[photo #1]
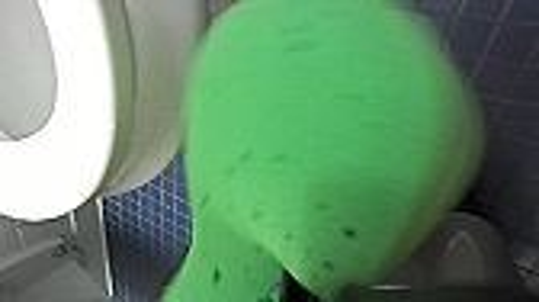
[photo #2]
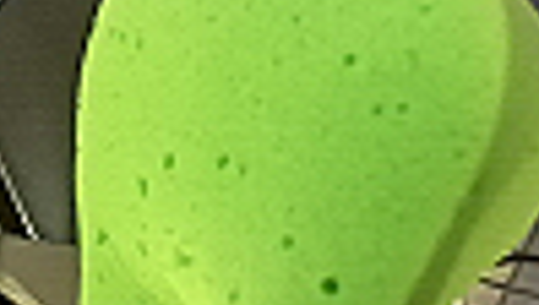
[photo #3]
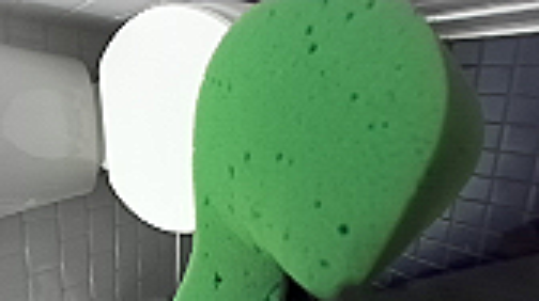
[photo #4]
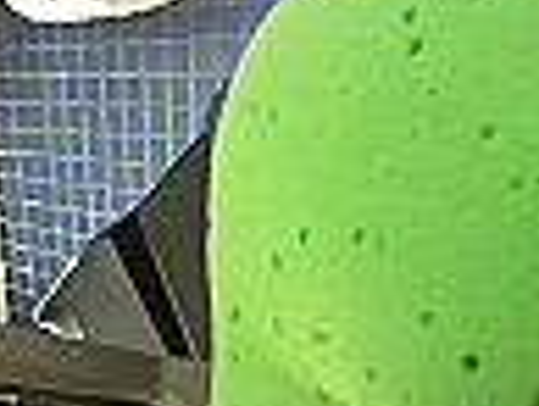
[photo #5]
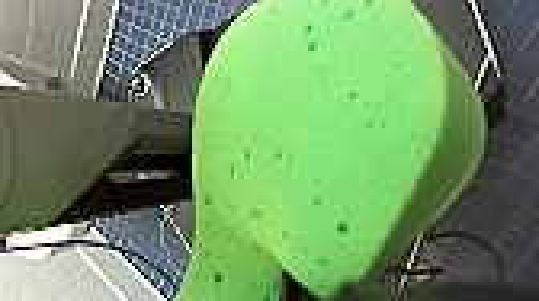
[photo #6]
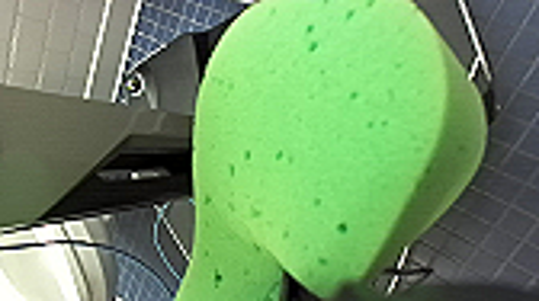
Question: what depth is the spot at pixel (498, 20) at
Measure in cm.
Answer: Looks like 54.4 centimeters.

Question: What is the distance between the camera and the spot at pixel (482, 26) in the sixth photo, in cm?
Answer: It's 55.4 centimeters away.

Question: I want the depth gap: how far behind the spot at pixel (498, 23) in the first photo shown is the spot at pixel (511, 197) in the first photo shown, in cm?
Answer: Roughly 7.0 centimeters.

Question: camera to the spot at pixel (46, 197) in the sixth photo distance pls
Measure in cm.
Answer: Roughly 16.0 centimeters.

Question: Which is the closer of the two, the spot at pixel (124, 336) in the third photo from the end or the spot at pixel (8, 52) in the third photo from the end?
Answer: The spot at pixel (124, 336) in the third photo from the end.

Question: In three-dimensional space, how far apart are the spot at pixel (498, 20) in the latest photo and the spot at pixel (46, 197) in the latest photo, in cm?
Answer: Looks like 75.8 centimeters.

